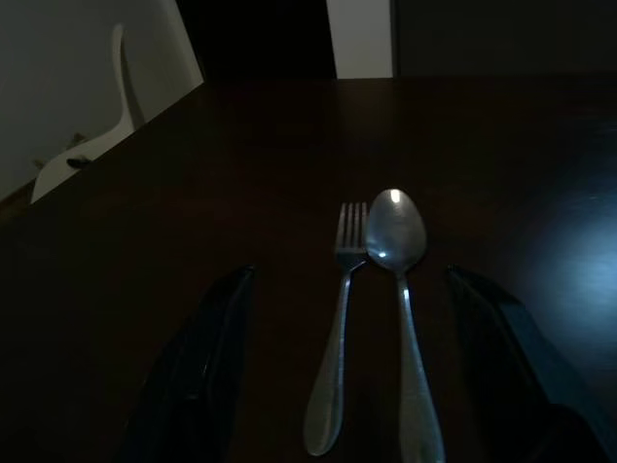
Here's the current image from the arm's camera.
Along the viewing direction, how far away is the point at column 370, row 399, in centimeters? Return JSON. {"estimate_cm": 18.4}
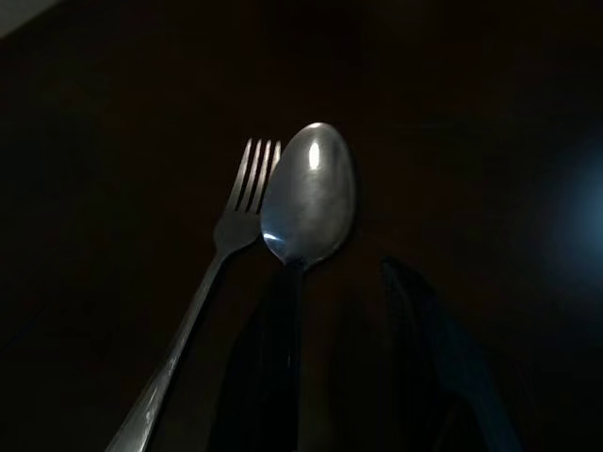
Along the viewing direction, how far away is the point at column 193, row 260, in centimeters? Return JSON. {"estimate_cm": 15.6}
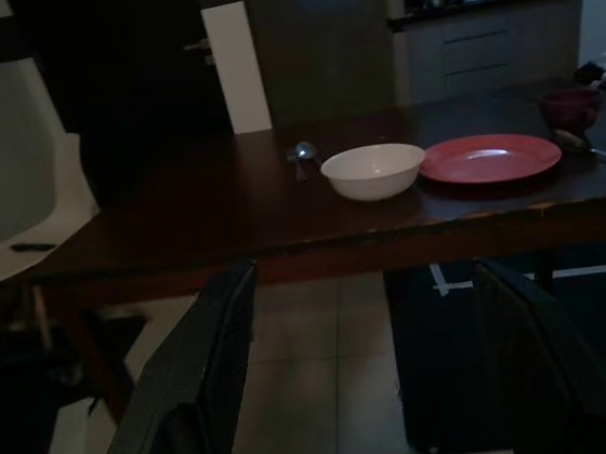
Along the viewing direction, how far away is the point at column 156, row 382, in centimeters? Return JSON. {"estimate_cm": 7.0}
